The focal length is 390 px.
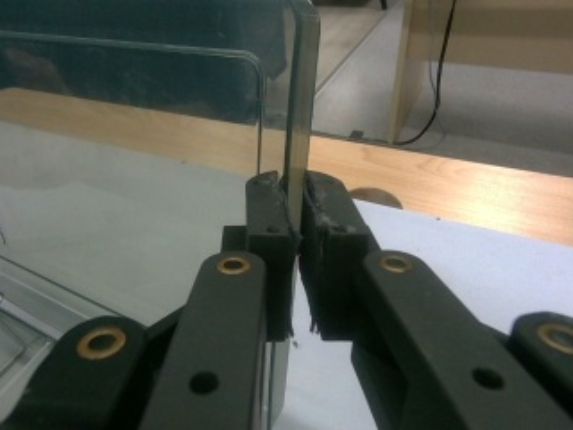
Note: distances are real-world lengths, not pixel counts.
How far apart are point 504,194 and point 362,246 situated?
10.51 inches

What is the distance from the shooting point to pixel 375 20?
2.754m

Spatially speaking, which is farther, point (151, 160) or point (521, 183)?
point (521, 183)

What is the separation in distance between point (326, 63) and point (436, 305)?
235.2cm

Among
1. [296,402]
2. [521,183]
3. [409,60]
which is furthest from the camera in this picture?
[409,60]

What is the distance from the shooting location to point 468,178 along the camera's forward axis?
1.048 feet

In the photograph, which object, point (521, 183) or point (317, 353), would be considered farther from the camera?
point (521, 183)

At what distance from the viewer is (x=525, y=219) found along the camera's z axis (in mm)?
282

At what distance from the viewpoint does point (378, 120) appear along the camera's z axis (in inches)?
67.30

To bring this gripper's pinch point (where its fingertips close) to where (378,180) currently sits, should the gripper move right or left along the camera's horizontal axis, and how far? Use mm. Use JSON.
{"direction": "right", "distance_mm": 74}

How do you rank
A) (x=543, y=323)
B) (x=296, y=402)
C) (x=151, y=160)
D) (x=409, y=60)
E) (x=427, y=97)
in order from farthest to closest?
(x=427, y=97)
(x=409, y=60)
(x=296, y=402)
(x=151, y=160)
(x=543, y=323)

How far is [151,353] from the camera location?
0.201 ft

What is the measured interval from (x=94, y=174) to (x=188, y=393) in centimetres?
13.7

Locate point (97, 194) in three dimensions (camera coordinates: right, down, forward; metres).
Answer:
(-0.081, -0.009, 0.161)

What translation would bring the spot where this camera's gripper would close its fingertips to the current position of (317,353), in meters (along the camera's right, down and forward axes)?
(0.014, 0.062, 0.081)

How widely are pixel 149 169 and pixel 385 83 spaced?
6.622ft

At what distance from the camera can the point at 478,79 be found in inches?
76.86

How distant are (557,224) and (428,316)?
26.8 cm

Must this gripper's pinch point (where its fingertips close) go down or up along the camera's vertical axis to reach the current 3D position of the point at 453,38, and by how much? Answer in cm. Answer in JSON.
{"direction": "up", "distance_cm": 56.7}

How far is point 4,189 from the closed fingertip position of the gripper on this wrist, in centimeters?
15.9

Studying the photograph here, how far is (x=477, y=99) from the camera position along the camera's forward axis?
181.4 centimetres

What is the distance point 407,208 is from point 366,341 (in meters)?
0.237

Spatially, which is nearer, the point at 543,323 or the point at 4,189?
the point at 543,323

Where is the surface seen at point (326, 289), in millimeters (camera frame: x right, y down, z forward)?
(8, 16, 82)

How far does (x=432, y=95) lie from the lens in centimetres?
181.0

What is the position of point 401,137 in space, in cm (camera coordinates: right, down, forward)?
(47.1, -32.0, 162.8)

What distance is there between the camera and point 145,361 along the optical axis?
5.9 centimetres
